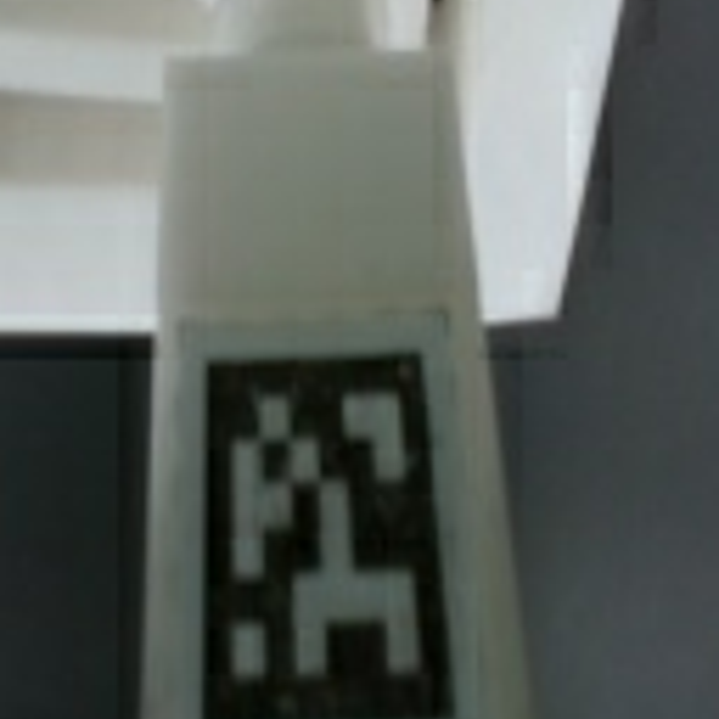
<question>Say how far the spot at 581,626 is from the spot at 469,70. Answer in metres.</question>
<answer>approximately 0.148 m</answer>
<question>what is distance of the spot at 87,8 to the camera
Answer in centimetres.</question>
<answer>approximately 13.8 cm</answer>
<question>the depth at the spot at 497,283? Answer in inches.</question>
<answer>approximately 6.4 in</answer>
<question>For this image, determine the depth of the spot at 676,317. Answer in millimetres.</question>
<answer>approximately 212 mm</answer>
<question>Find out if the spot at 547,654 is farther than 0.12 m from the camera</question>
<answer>yes</answer>
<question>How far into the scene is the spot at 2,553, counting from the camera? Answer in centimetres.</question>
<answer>approximately 23.7 cm</answer>
